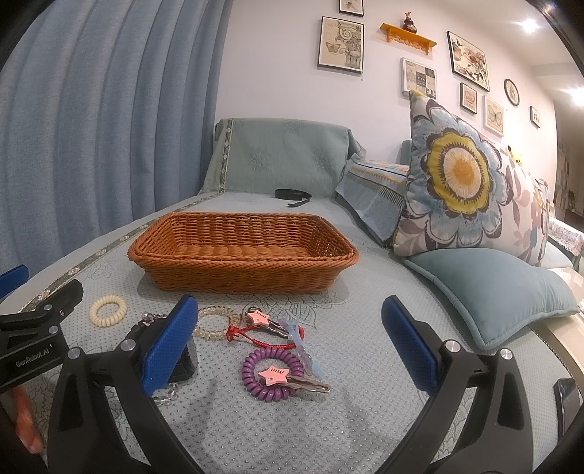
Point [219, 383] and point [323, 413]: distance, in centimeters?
Looks like 8.5cm.

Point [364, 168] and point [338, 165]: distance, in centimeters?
Looks like 27.3cm.

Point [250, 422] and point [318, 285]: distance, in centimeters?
Looks like 18.8cm.

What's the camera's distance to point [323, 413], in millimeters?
129mm.

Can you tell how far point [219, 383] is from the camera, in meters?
It's roughly 0.148m from the lens.

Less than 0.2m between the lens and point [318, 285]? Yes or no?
no

